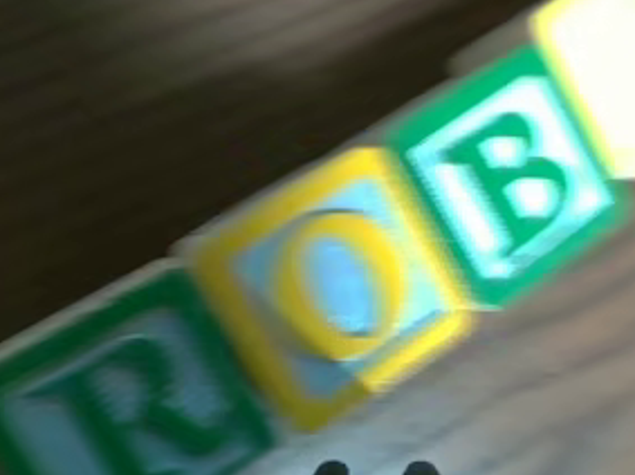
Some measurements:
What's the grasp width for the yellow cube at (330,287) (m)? The yellow cube at (330,287) is roughly 0.031 m across.
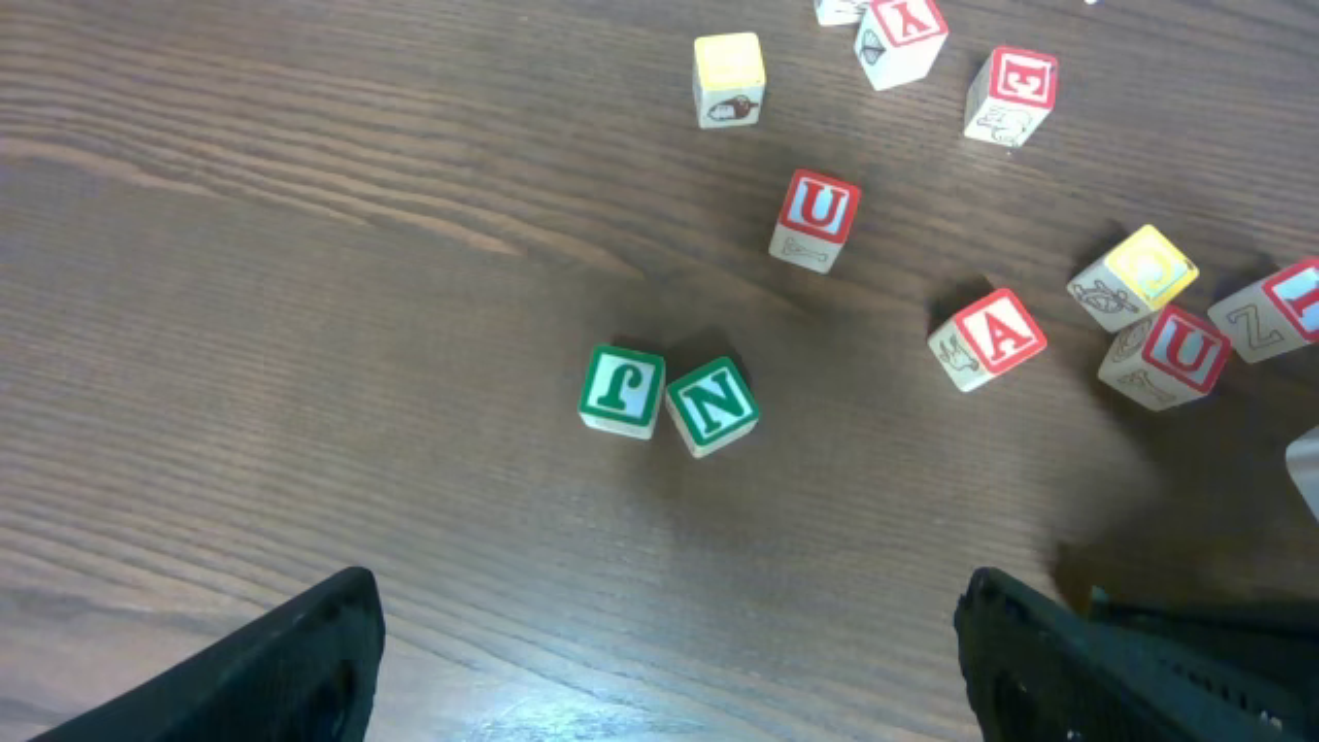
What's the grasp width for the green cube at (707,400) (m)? The green cube at (707,400) is roughly 0.031 m across.
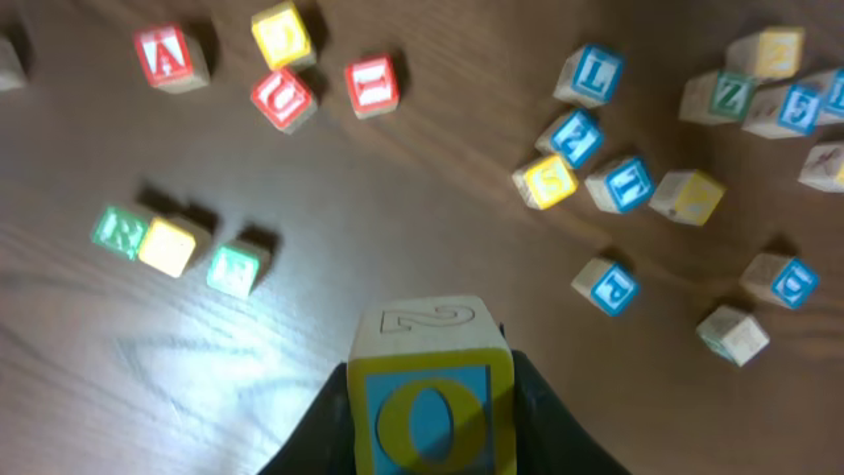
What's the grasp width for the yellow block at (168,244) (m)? The yellow block at (168,244) is roughly 0.032 m across.
